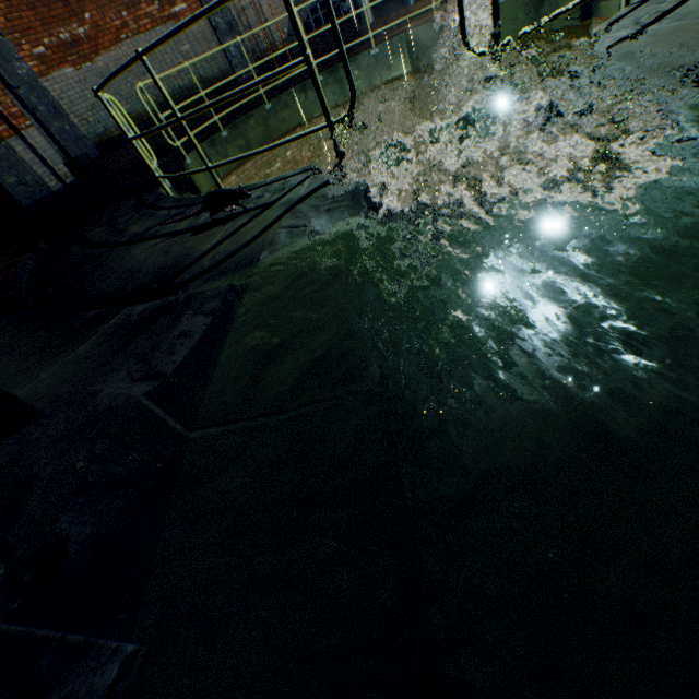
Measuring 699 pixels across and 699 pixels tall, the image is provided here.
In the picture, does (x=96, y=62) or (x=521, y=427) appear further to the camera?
(x=96, y=62)

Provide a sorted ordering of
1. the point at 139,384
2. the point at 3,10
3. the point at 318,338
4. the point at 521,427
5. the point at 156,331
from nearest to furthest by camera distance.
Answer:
the point at 521,427, the point at 139,384, the point at 318,338, the point at 156,331, the point at 3,10

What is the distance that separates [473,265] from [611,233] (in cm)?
58

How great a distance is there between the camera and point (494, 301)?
1.50 m

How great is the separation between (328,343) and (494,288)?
77cm

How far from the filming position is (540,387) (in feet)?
3.80

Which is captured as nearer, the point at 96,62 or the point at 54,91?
the point at 54,91

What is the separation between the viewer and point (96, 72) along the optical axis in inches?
335

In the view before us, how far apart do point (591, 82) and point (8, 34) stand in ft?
36.0

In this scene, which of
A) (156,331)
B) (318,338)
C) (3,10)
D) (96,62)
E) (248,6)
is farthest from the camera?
(248,6)

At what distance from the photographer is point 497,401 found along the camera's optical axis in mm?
1177

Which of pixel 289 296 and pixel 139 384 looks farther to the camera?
pixel 289 296

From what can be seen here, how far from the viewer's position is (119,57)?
28.9 feet

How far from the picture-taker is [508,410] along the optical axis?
1142 mm

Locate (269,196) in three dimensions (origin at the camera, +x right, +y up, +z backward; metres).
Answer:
(-0.69, 1.33, -3.03)

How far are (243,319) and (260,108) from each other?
8606mm

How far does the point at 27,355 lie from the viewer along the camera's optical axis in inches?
81.4

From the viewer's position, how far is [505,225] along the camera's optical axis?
72.7 inches

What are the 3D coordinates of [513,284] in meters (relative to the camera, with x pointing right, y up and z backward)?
(0.72, 0.28, -1.53)

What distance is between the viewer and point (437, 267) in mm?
1811

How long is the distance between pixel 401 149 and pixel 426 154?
0.73 meters

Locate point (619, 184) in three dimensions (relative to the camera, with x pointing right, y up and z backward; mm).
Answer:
(1347, 825, -1742)

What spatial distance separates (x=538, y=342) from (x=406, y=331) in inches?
20.7
